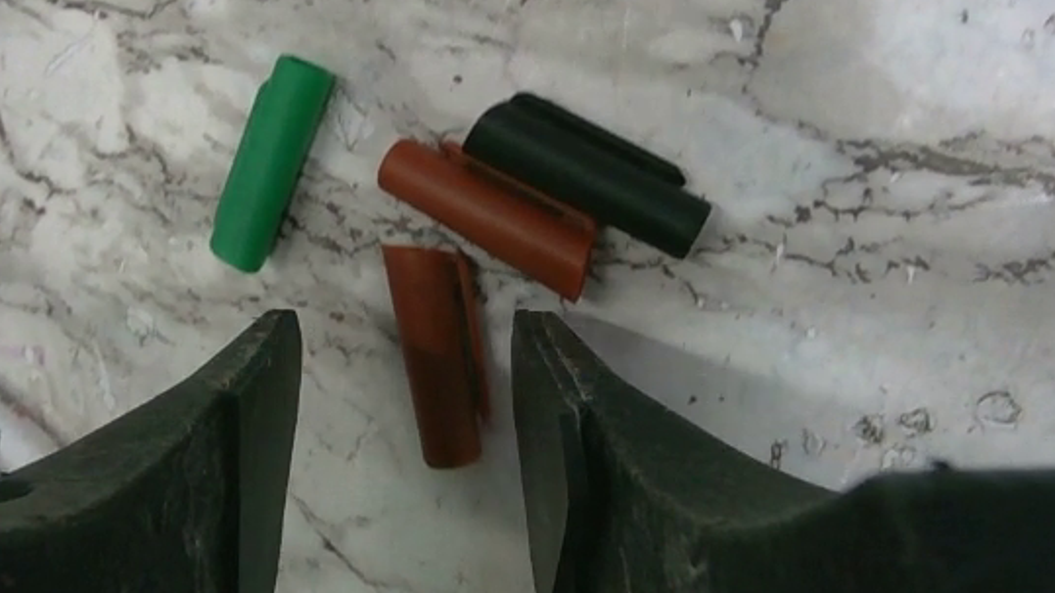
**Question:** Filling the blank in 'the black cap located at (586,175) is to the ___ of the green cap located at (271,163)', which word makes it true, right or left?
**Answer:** right

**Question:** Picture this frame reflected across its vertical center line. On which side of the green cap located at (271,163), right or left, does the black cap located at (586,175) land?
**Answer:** left

